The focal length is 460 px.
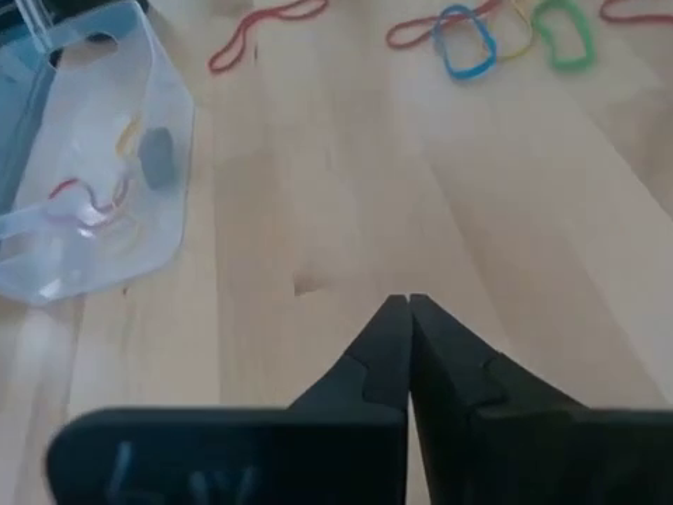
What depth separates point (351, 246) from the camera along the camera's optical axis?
0.26 meters

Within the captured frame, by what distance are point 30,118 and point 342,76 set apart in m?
0.33

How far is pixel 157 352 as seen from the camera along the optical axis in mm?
260

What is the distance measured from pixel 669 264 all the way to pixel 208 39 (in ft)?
1.41

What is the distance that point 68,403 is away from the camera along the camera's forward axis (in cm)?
26.0

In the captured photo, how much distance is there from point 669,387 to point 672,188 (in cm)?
10.3

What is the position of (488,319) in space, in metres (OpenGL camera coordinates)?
(0.071, -0.031, -0.209)

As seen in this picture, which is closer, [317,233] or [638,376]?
[638,376]

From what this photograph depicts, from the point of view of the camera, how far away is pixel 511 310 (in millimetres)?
208

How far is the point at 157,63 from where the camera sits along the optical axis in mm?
333

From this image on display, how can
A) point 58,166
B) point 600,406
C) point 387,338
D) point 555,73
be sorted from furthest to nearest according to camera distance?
point 58,166
point 555,73
point 600,406
point 387,338

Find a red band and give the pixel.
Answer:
[89,198]

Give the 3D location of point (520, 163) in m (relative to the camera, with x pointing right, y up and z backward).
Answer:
(0.105, 0.051, -0.252)

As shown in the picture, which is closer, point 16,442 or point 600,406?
point 600,406

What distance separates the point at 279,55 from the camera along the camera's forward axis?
1.292 ft

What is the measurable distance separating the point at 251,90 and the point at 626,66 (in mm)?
270

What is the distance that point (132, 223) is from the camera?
0.33 m

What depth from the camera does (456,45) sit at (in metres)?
0.33
